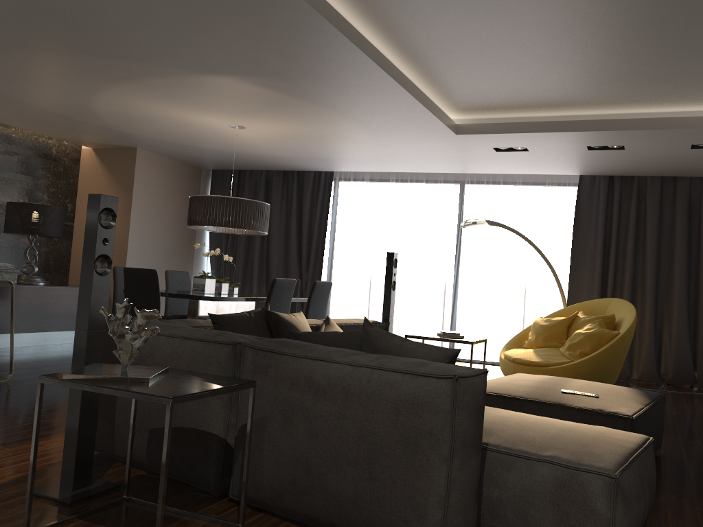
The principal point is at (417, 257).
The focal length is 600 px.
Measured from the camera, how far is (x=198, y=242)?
901 cm

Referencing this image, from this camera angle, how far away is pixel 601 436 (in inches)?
98.0

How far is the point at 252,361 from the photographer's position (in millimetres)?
2531

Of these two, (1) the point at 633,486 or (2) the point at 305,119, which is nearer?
(1) the point at 633,486

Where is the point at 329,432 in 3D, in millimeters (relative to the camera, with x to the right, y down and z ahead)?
(-328, 652, 2245)

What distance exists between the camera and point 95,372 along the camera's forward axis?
217 centimetres

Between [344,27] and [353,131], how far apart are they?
7.78ft

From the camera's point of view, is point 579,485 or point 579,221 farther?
point 579,221

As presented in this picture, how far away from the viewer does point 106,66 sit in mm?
4679

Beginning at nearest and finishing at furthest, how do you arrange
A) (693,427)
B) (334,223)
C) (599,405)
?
(599,405) < (693,427) < (334,223)

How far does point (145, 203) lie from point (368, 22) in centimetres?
516

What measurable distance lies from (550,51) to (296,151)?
3.89 meters

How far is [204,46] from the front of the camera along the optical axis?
4106 mm

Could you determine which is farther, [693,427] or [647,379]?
[647,379]

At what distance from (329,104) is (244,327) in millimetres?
2460

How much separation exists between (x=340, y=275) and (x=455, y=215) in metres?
1.88

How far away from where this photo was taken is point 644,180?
24.5 ft

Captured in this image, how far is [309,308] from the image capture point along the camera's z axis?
6034mm

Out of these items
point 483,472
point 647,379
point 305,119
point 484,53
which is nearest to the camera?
point 483,472

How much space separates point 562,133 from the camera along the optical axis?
18.5ft

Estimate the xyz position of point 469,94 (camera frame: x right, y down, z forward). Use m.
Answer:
(0.46, -1.43, 5.29)

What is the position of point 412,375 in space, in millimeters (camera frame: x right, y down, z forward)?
(-21, 421, 2152)

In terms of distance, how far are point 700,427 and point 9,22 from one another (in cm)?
583
